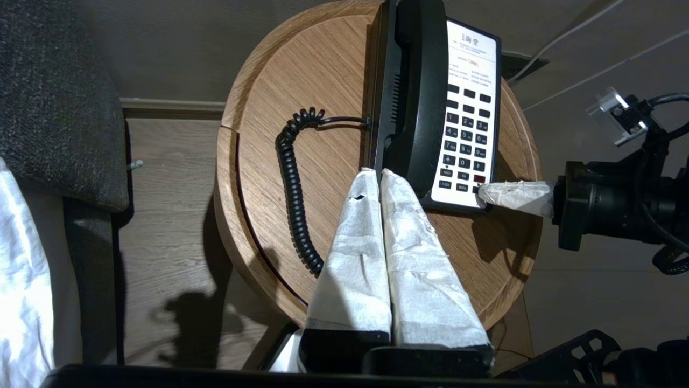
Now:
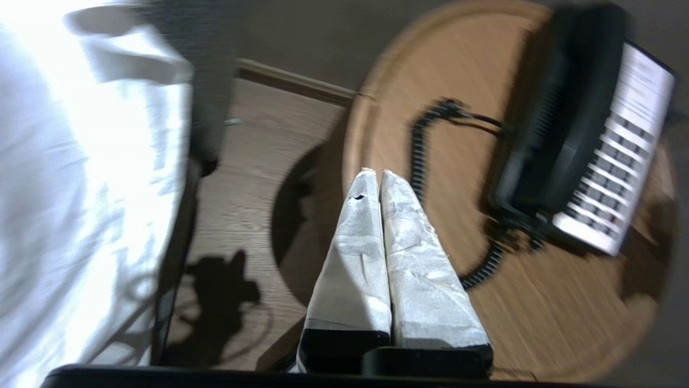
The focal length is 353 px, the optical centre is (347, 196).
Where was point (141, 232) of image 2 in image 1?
[20, 324]
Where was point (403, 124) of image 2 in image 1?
[271, 142]
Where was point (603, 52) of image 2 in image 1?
[422, 39]
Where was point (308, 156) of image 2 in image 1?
hidden
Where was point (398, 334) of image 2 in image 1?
on the gripper
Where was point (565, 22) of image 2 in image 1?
[391, 16]
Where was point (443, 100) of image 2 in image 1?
[301, 111]
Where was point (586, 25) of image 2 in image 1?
[406, 15]
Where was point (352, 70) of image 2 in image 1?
hidden
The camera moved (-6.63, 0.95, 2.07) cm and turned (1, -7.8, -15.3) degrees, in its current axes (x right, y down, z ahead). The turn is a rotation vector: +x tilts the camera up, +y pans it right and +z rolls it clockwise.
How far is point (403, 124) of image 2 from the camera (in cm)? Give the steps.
Match in image 1: (271, 142)
Lens distortion: small
Corrected for the turn = (271, 142) rotated by (-1, 7.8, 15.3) degrees = (335, 138)
Disparity in x = 335 - 403 = -68 px
Pixels from centre = 335 - 347 = -12 px
Depth = (focal length * move right - pixels from centre * move ahead) / disparity = (353 * (-6.63) - (-12) * 2.07) / (-68) = (-2340.39 - (-24.84)) / (-68) = -2315.55 / (-68) = 34.1 cm
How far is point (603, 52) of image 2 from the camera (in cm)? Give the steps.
Match in image 1: (422, 39)
Lens distortion: small
Corrected for the turn = (422, 39) rotated by (-1, 7.8, 15.3) degrees = (513, 72)
Disparity in x = 513 - 603 = -90 px
Pixels from centre = 513 - 347 = 166 px
Depth = (focal length * move right - pixels from centre * move ahead) / disparity = (353 * (-6.63) - 166 * 2.07) / (-90) = (-2340.39 - 343.62) / (-90) = -2684.01 / (-90) = 29.8 cm
